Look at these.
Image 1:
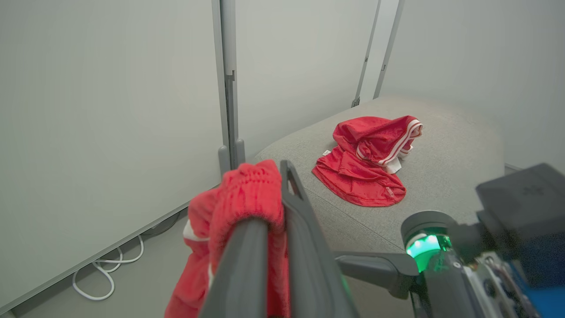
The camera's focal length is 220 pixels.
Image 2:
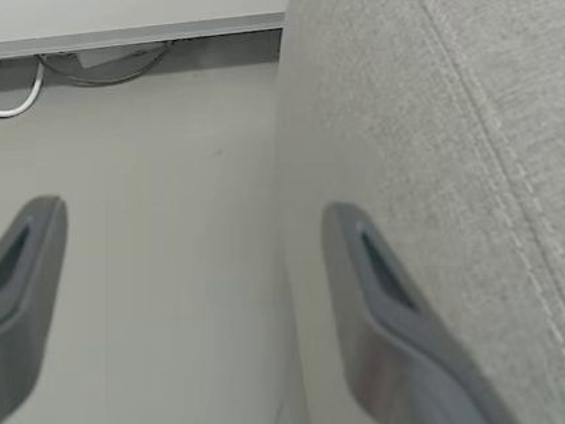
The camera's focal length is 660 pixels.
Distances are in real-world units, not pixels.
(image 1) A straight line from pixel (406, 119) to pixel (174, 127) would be 591 millimeters long.
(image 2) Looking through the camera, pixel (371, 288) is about 86 millimeters away.
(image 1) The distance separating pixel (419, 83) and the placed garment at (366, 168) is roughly 1024 millimeters.
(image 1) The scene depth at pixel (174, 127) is 619 millimeters.
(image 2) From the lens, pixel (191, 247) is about 592 millimeters away.
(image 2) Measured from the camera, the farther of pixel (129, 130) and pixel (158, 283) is pixel (129, 130).
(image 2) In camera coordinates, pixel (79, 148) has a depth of 674 millimeters.
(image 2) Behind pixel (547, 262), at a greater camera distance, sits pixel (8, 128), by 523 millimeters.
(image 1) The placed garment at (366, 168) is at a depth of 465 millimeters.
